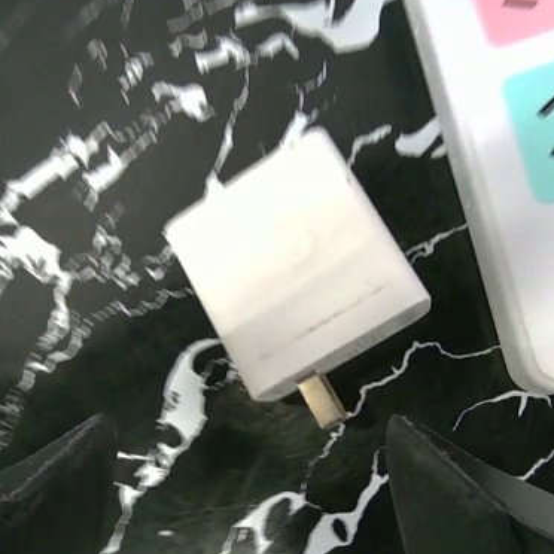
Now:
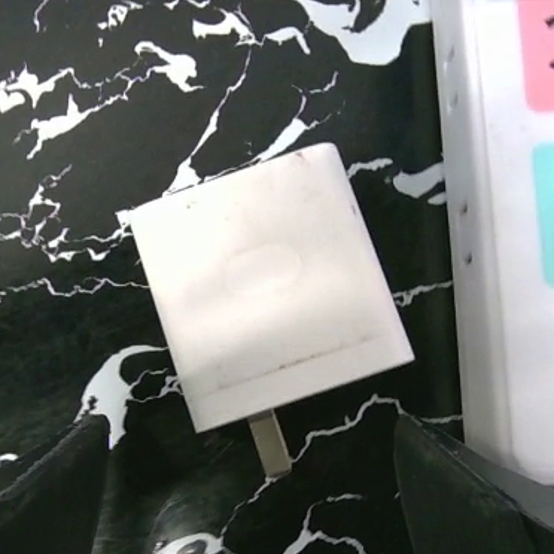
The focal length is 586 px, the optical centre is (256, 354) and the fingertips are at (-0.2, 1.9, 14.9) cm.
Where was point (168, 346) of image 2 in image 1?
[219, 333]
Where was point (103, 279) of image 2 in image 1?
[162, 290]
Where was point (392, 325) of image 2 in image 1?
[401, 272]
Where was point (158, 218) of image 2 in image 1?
[187, 228]
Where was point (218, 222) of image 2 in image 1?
[237, 218]
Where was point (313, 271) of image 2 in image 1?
[323, 241]
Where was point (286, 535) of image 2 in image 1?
[359, 482]
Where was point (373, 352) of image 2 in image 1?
[388, 300]
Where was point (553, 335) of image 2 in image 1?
[553, 250]
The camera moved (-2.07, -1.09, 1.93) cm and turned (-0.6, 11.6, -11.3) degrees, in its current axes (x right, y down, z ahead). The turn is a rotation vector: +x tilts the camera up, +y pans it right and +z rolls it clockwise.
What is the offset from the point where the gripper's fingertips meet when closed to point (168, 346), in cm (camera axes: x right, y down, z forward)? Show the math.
Same point in image 1: (219, 333)
Lens distortion: small
Without the rotation = (219, 333) rotated by (0.6, -11.6, 11.3) degrees = (103, 307)
Shift in x = 103 - 168 = -65 px
Pixels from centre = 103 - 256 = -153 px
Depth = (focal length · move right - pixels from centre · move ahead) / shift = (586 · (-2.07) - (-153) · 1.93) / (-65) = (-1213.02 - (-295.29)) / (-65) = -917.73 / (-65) = 14.1 cm
Right of the camera = (x - centre x) · depth / focal length = (168 - 256) · 14.1 / 586 = -2.1 cm
Down from the camera = (y - centre y) · depth / focal length = (346 - 354) · 14.1 / 586 = -0.2 cm
Offset = (right, down, depth) - fingertips = (-2.1, -0.2, 14.1) - (-0.2, 1.9, 14.9) = (-1.9, -2.1, -0.8) cm
Is that point where the fingertips would close? no
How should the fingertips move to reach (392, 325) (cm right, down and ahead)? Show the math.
Same point in image 1: (401, 272)
Lens distortion: small
Without the rotation = (401, 272) rotated by (0.6, -11.6, 11.3) degrees = (294, 286)
Shift in x = 294 - 392 = -98 px
Pixels from centre = 294 - 256 = 38 px
Depth = (focal length · move right - pixels from centre · move ahead) / shift = (586 · (-2.07) - 38 · 1.93) / (-98) = (-1213.02 - 73.34) / (-98) = -1286.36 / (-98) = 13.1 cm
Right of the camera = (x - centre x) · depth / focal length = (392 - 256) · 13.1 / 586 = 3.0 cm
Down from the camera = (y - centre y) · depth / focal length = (325 - 354) · 13.1 / 586 = -0.6 cm
Offset = (right, down, depth) - fingertips = (3.0, -0.6, 13.1) - (-0.2, 1.9, 14.9) = (3.2, -2.5, -1.8) cm
Is that point where the fingertips would close? no
